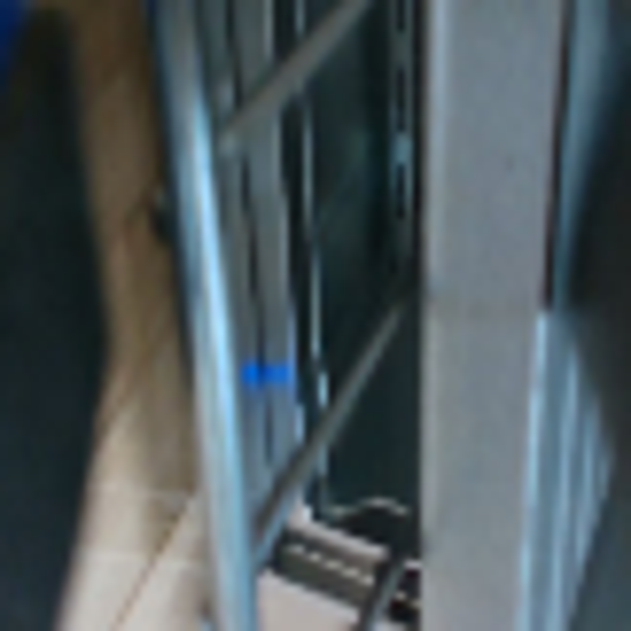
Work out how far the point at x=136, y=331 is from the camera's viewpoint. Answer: 21.1 centimetres
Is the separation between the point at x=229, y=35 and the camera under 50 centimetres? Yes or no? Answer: yes
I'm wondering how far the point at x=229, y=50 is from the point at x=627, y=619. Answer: 12.3 centimetres
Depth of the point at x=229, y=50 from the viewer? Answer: 20.9 centimetres
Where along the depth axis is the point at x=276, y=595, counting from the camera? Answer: 25.2 centimetres
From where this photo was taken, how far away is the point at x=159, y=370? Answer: 22.3 centimetres
